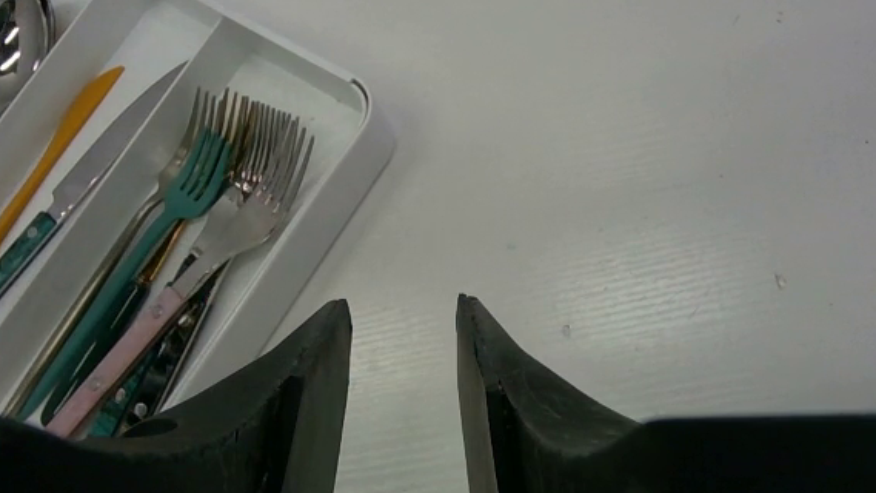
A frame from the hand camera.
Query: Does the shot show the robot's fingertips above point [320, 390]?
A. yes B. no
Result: A
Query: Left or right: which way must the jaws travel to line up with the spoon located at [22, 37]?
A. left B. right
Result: A
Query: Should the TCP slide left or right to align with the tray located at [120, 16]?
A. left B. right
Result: A
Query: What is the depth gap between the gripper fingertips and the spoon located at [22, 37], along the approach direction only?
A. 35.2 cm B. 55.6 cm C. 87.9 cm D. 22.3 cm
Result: D
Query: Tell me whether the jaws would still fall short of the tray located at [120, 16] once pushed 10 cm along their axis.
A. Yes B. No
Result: A
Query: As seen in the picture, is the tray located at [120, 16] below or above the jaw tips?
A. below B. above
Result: B
